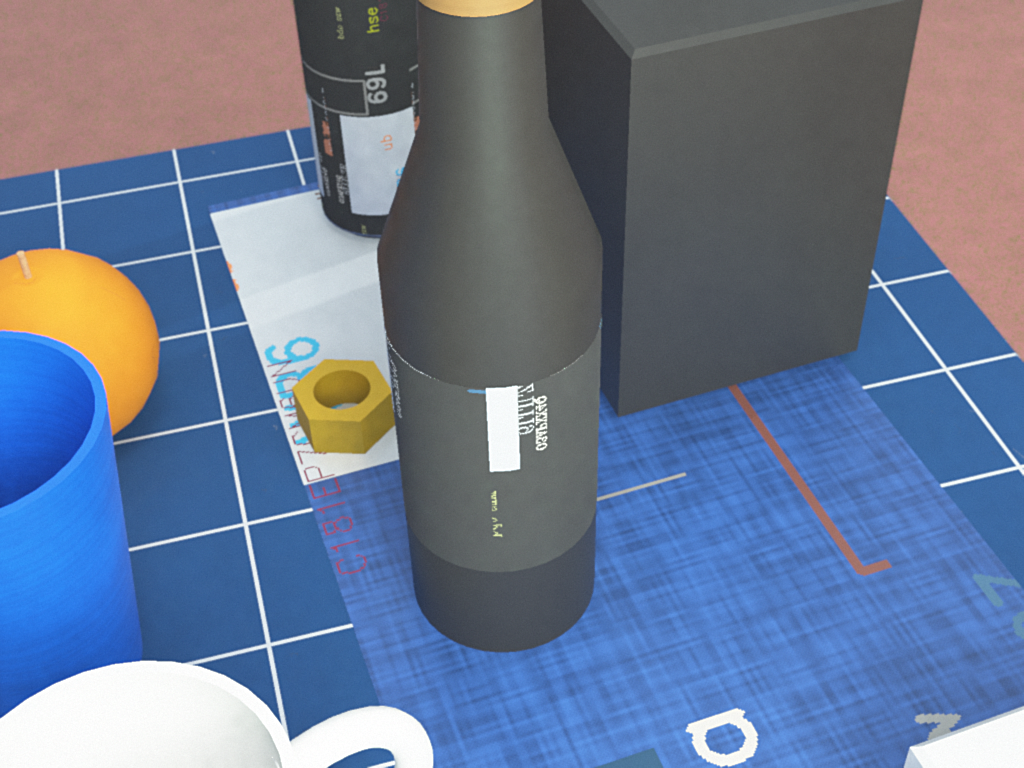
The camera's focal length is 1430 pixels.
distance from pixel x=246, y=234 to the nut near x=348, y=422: 14.5 cm.
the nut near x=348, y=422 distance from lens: 50.6 cm.
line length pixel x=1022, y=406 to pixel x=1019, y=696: 13.1 cm.
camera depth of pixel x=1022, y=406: 52.7 cm.
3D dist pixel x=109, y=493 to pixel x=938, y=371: 31.3 cm.
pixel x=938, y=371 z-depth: 54.2 cm.
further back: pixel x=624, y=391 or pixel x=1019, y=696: Pixel x=624, y=391.
